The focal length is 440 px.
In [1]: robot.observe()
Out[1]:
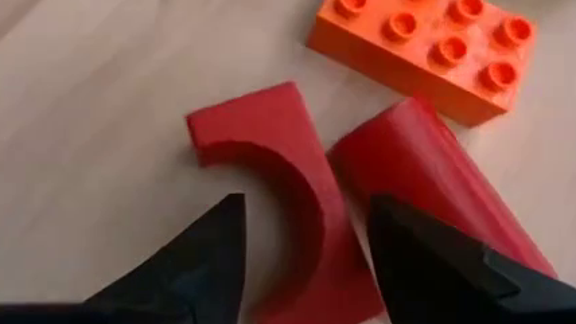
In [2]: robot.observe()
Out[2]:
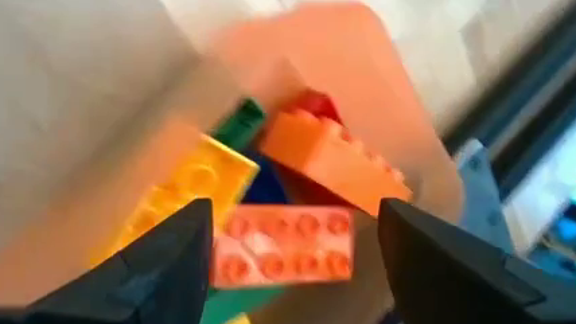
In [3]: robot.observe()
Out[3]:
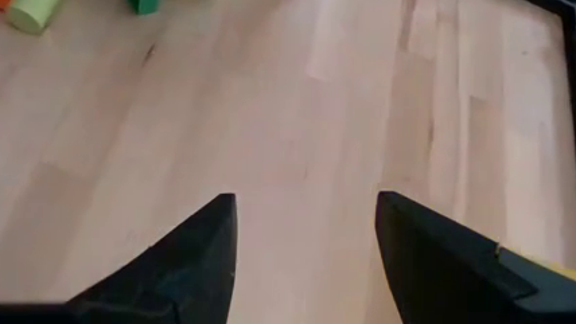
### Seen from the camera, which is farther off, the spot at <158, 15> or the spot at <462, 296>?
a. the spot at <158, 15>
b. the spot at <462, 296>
a

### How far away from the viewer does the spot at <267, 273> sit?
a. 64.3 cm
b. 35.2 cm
b

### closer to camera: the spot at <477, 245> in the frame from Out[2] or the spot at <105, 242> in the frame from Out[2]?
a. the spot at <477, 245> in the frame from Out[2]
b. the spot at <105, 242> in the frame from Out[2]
a

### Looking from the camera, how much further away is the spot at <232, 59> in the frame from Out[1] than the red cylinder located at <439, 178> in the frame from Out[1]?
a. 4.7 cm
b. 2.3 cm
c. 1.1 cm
b

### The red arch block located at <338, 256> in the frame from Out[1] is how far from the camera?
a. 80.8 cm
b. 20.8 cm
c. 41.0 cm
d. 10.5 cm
d

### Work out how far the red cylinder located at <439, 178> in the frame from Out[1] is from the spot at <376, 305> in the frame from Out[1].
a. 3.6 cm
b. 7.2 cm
a

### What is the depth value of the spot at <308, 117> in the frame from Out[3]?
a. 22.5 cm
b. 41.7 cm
b

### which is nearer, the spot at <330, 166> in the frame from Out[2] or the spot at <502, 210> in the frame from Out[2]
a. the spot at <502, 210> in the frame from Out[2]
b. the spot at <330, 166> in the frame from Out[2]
b

